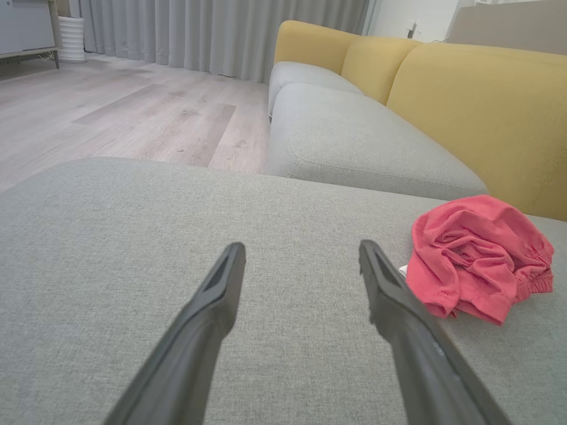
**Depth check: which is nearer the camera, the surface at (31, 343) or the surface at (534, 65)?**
the surface at (31, 343)

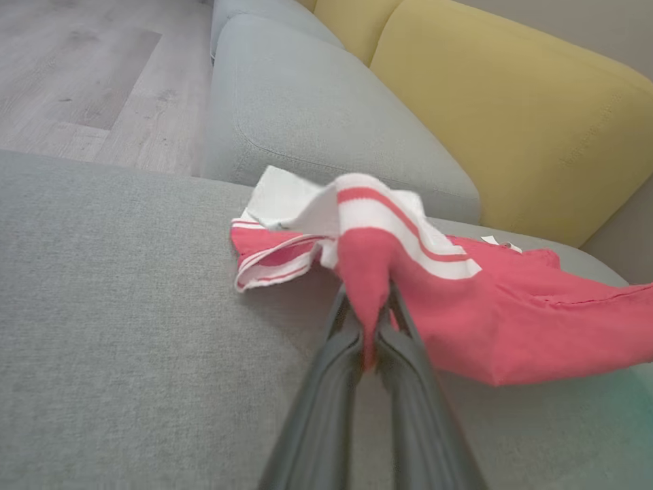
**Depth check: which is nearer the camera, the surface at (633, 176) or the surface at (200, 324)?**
the surface at (200, 324)

